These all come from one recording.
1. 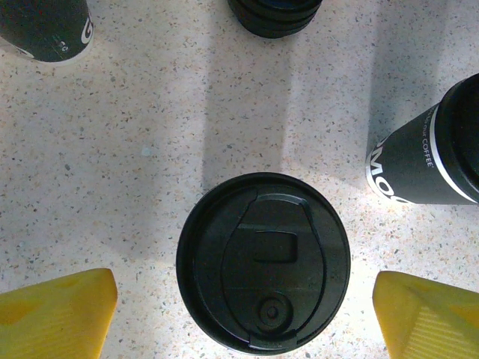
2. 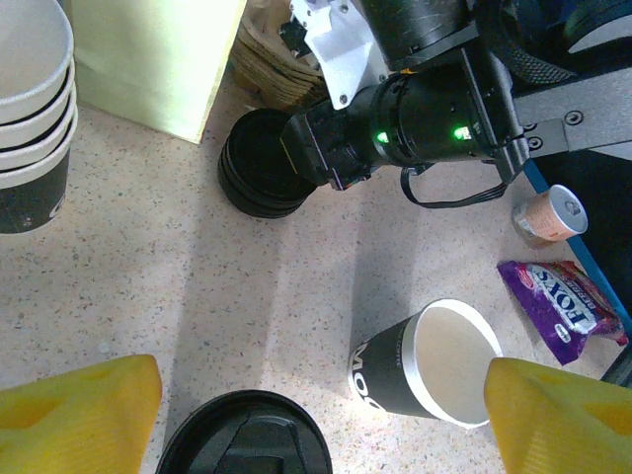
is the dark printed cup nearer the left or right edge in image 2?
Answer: right
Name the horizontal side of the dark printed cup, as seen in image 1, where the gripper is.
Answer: right
